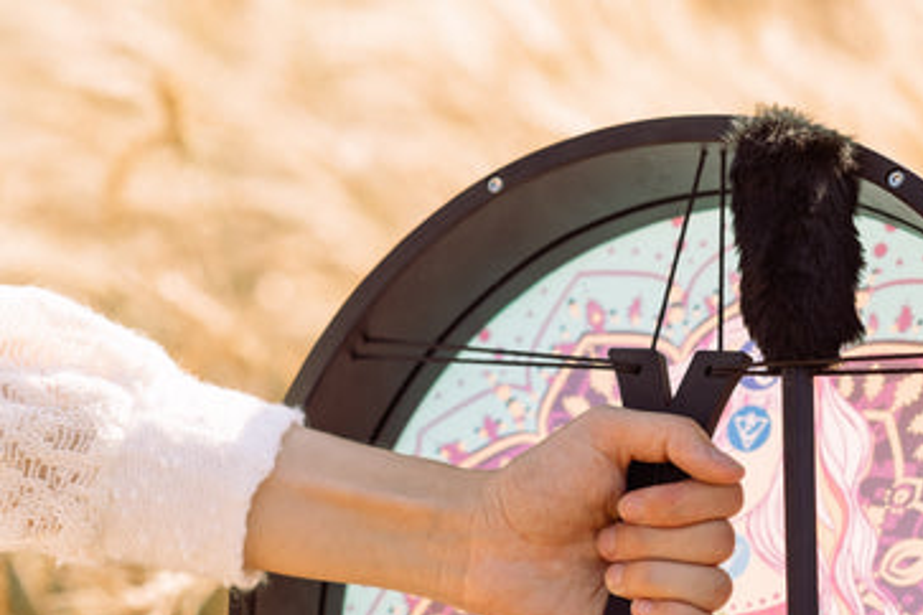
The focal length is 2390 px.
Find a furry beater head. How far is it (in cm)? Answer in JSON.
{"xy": [797, 235], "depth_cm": 92.6}
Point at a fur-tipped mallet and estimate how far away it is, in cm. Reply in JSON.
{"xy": [797, 339], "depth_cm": 94.0}
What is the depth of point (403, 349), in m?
1.08
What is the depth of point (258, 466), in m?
1.00
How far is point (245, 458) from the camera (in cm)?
100.3
